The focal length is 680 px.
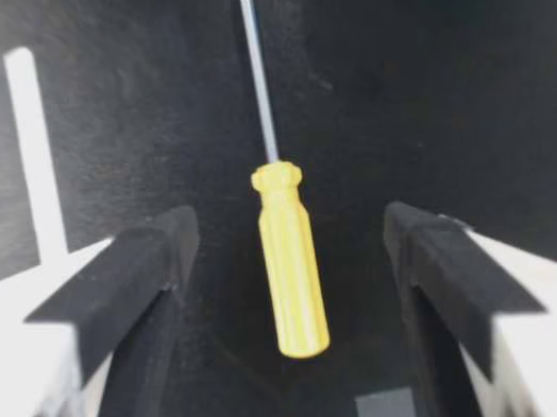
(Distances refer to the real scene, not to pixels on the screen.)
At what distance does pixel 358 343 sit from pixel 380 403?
0.023 m

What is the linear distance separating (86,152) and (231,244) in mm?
61

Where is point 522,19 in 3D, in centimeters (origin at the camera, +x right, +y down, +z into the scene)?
(8.8, -6.8, 24.5)

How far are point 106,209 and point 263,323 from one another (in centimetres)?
6.9

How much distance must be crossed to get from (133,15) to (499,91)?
134 millimetres

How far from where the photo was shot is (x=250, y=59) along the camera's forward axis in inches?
9.58

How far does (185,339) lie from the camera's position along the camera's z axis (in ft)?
0.787

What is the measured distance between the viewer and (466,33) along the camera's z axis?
0.803 feet

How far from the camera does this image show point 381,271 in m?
0.241

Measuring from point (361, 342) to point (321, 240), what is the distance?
1.54 inches

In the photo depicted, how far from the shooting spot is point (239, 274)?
0.790ft

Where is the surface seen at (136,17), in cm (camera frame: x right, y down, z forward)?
(-5.1, -6.8, 24.4)

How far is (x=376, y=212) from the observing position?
24.2cm

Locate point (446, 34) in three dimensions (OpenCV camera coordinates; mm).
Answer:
(60, -63, 245)

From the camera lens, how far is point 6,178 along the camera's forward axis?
0.241 meters

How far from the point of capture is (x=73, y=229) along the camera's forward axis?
0.790 ft

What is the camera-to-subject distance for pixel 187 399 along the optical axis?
239 millimetres

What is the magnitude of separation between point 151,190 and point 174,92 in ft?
0.118
